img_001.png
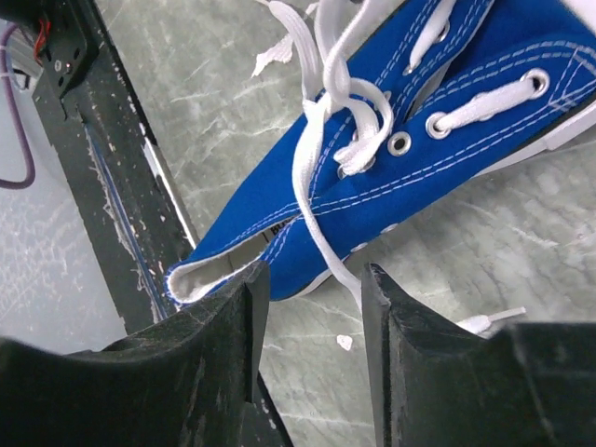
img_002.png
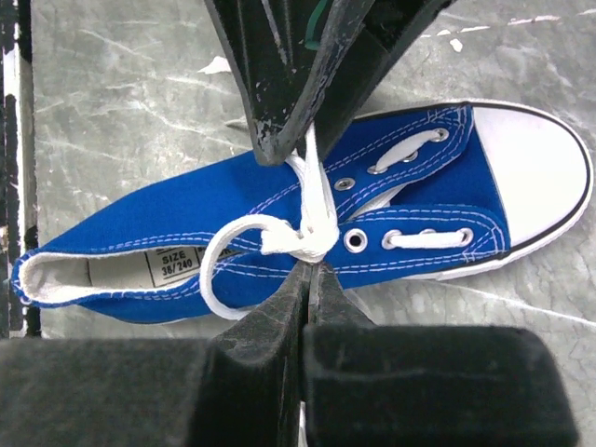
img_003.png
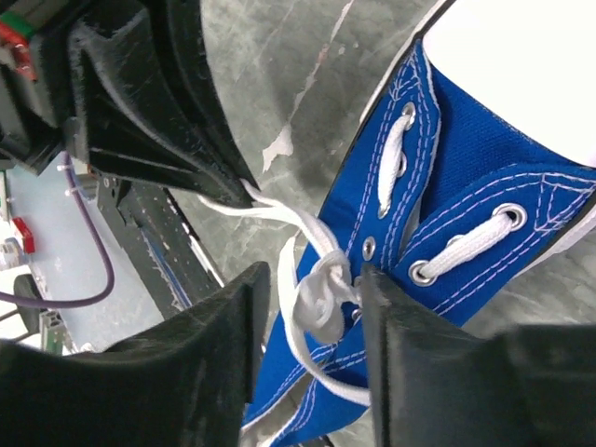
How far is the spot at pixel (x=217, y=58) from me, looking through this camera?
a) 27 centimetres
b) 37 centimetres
a
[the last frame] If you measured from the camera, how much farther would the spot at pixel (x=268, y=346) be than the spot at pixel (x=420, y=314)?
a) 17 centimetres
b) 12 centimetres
b
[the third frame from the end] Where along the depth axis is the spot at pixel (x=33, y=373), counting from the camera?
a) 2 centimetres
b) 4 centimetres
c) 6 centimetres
b
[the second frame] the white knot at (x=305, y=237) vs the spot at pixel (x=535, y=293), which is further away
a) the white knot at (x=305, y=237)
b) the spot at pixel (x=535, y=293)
b
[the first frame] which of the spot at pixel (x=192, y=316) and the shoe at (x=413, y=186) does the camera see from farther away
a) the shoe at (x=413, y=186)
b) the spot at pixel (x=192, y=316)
a
